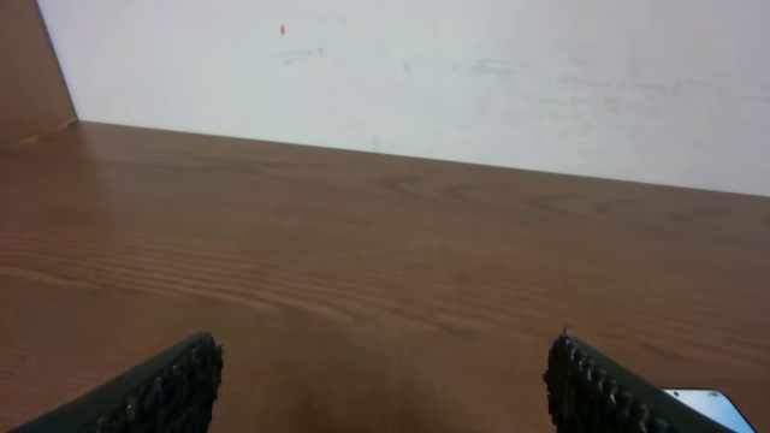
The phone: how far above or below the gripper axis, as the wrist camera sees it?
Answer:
down 0.170 meters
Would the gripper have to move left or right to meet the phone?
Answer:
right
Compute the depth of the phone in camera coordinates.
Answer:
0.278 meters
